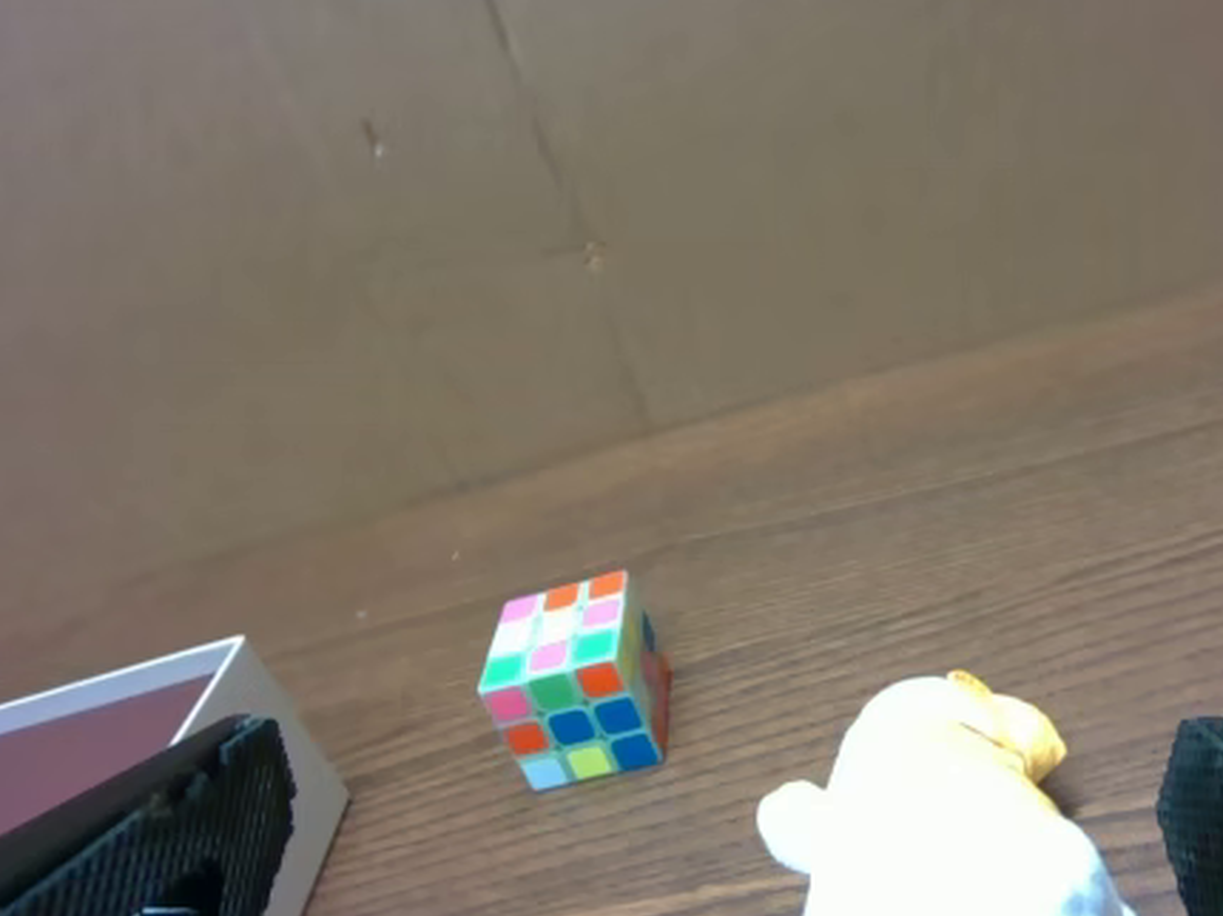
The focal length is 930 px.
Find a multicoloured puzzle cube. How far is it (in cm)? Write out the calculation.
Pixel: (578, 672)
Edges: (549, 589), (600, 776)
Span in the image = sqrt((600 - 549)^2 + (776 - 589)^2) = 194 px
True span: about 7.6 cm
Distance = focal length * true span / span in the image = 930 * 7.6 / 194 = 36.4 cm
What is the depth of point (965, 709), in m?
0.271
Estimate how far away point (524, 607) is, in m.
0.384
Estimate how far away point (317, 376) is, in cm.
62.3
